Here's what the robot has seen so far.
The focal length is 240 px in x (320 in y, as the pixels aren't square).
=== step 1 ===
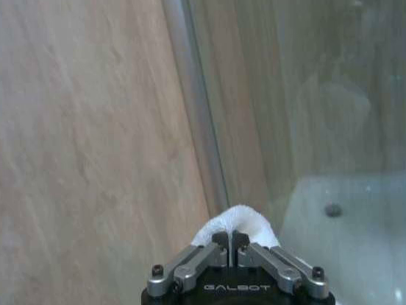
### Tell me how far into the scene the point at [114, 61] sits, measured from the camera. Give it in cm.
33.8

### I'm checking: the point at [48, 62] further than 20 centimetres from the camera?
yes

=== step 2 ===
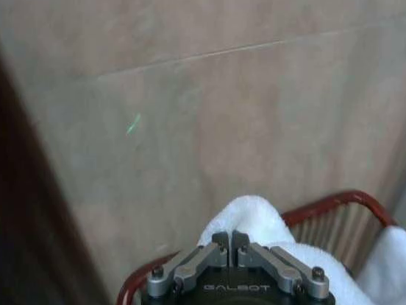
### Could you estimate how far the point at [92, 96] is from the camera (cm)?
21.4

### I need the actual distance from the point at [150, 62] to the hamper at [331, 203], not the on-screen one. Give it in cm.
28.6

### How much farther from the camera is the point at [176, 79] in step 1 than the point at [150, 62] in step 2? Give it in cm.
21.8

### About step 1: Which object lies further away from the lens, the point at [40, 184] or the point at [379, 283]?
point at [379, 283]

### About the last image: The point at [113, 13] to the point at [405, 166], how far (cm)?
45.5

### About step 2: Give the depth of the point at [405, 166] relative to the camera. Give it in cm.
37.4

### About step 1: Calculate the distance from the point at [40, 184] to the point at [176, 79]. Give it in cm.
24.9

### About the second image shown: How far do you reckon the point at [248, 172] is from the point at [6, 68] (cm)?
23.7

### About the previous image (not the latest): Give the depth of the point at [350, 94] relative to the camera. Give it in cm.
34.3

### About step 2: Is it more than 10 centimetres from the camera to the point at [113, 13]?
yes

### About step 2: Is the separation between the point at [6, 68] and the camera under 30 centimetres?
yes

